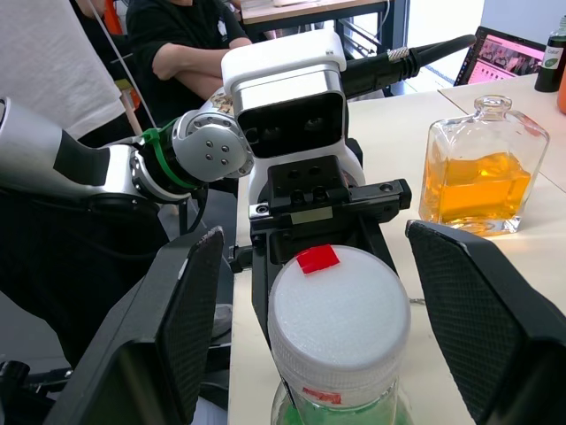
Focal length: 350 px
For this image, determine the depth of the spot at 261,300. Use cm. 15.1
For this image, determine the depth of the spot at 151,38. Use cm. 92.8
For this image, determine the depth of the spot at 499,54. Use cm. 89.8
